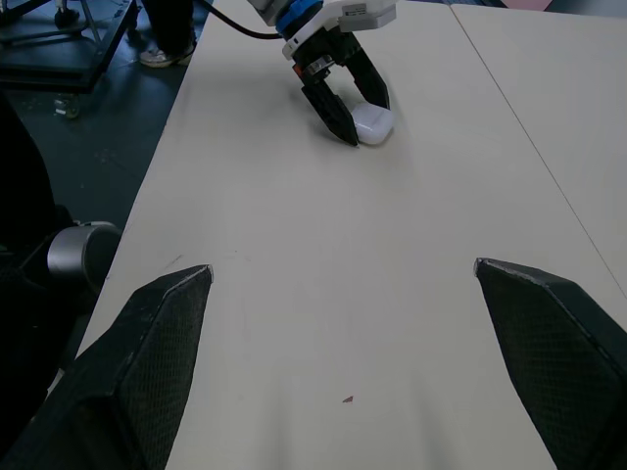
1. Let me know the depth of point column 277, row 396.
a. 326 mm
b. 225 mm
b.
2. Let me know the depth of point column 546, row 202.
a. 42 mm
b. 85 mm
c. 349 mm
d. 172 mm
c.
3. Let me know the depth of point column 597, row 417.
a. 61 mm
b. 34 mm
a.
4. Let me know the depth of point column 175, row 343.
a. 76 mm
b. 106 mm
a.
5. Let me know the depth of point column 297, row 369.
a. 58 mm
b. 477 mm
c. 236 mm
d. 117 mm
c.
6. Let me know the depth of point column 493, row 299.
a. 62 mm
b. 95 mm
b.
